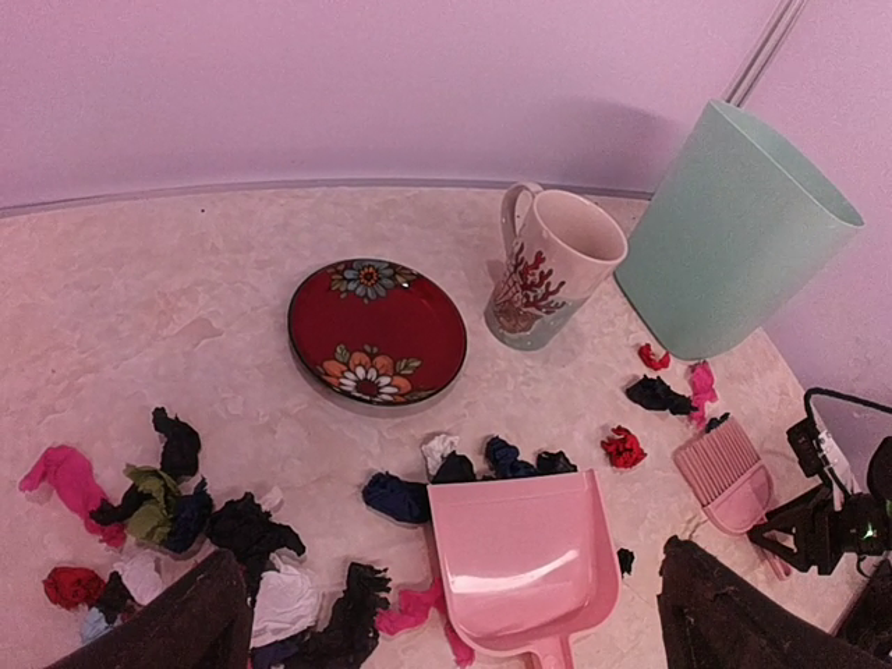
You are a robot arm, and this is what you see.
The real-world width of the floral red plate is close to 15.8 cm.
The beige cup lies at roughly 38.1 cm from the camera.
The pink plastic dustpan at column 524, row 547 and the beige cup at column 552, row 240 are 23.7 cm apart.
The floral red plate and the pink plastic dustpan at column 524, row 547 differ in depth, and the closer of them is the pink plastic dustpan.
